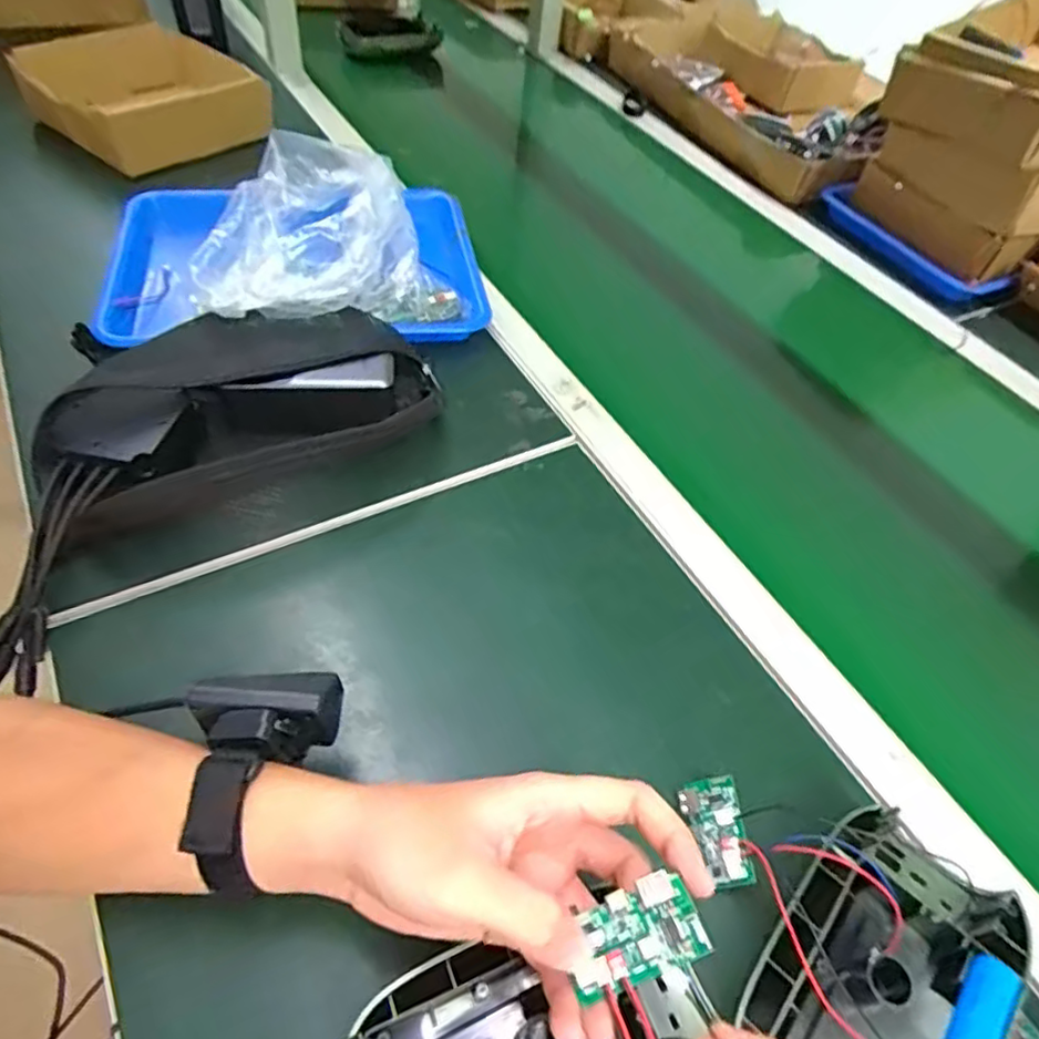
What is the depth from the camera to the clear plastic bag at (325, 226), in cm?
62.2
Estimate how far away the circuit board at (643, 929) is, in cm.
26.7
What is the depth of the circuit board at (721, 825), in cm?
37.9
